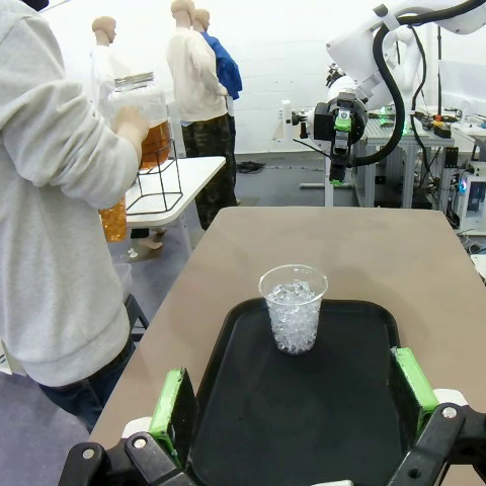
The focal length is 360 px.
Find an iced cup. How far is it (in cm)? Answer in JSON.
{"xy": [293, 309], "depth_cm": 45.9}
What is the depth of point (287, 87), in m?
3.936
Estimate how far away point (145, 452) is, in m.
0.089
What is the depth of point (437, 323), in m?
0.561
